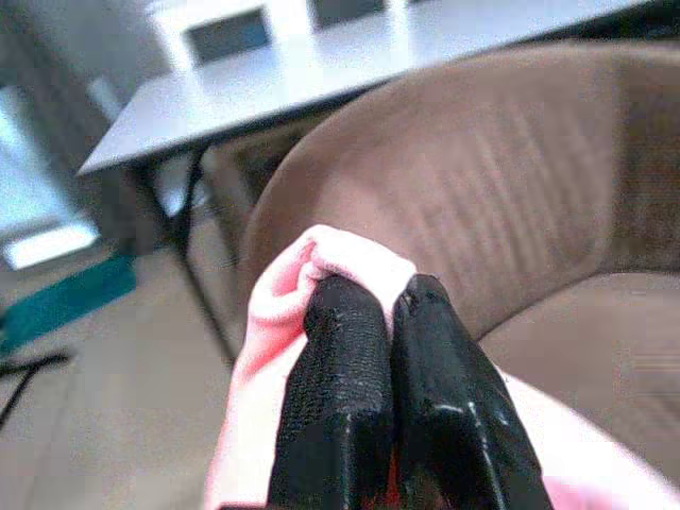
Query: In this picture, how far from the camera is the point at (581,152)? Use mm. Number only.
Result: 639
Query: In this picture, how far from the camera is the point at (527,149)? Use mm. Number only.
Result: 628
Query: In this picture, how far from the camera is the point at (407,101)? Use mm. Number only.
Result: 607
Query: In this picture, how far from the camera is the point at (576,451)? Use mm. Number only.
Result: 95
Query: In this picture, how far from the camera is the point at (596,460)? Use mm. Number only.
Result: 96
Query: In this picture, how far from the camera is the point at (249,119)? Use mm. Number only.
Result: 698
